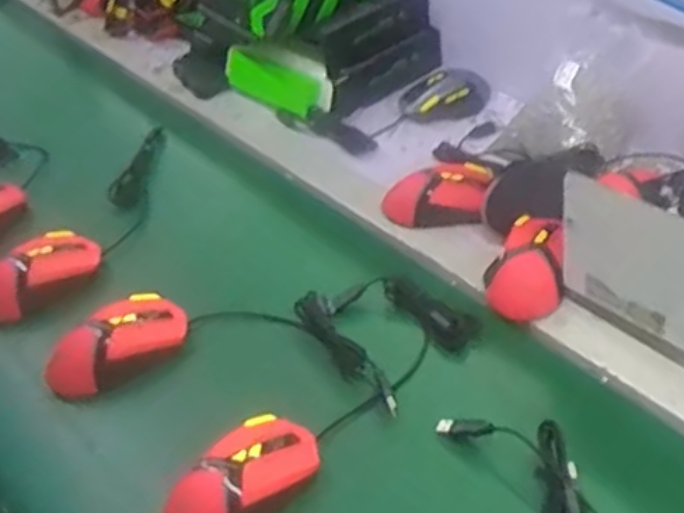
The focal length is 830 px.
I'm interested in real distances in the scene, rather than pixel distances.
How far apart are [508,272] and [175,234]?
0.406 metres

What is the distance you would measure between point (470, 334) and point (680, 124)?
341mm

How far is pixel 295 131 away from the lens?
1.055m

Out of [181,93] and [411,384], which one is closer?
[411,384]

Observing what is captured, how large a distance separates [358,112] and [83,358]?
0.455 metres

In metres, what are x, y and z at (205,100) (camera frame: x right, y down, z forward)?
(-0.189, -0.219, 1.182)

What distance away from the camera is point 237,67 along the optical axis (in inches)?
44.77

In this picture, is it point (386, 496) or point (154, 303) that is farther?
point (154, 303)

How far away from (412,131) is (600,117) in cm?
24.2

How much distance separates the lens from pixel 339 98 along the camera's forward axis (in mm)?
1042

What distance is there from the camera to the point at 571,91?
2.880 ft

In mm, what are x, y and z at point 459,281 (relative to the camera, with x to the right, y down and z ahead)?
(113, 24, 796)

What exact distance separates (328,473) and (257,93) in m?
0.580

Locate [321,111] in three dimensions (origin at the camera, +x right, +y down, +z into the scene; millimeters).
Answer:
(-25, -181, 1043)

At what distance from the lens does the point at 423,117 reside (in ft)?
3.350

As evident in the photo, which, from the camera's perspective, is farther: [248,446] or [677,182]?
[677,182]

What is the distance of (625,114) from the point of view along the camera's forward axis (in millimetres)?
869

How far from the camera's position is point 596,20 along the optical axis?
0.858 metres

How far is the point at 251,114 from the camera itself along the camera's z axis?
1.111 m

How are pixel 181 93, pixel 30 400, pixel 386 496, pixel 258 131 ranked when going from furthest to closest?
pixel 181 93 > pixel 258 131 > pixel 30 400 > pixel 386 496

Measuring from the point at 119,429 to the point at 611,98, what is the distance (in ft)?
1.940

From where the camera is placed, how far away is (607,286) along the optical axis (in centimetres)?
68.3

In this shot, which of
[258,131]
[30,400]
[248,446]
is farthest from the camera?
[258,131]
